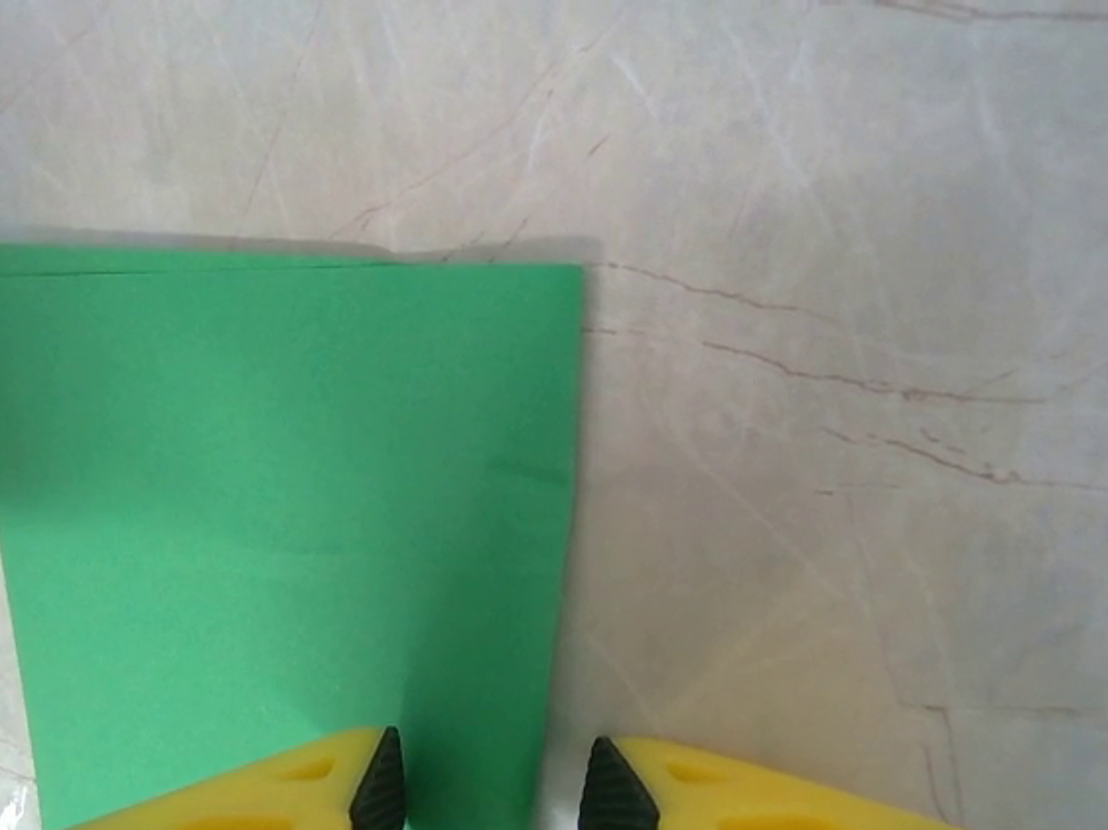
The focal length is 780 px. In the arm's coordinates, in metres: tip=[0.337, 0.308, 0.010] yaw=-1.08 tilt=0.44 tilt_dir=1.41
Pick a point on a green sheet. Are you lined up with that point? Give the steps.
Green sheet: pixel (278, 487)
Spot straight below the gripper: (508, 761)
Offset right in the image ≈ -0.030 m
Offset up in the image ≈ 0.032 m
Image right, in the arm's axes = (cos(yaw), sin(yaw)) = (cos(-1.08), sin(-1.08)) = (0.471, -0.882)
Image up, in the arm's axes = (-sin(yaw), cos(yaw)) = (0.882, 0.471)
Move = offset right · image right + offset up · image up = -0.030 · (0.471, -0.882) + 0.032 · (0.882, 0.471) = (0.014, 0.042) m
Target = tip + move = (0.337, 0.308) + (0.014, 0.042) = (0.351, 0.350) m
Length of the move = √(0.014² + 0.042²) = 0.044 m
Lined up (within 0.02 m)? 0.044 ≥ 0.02, so no
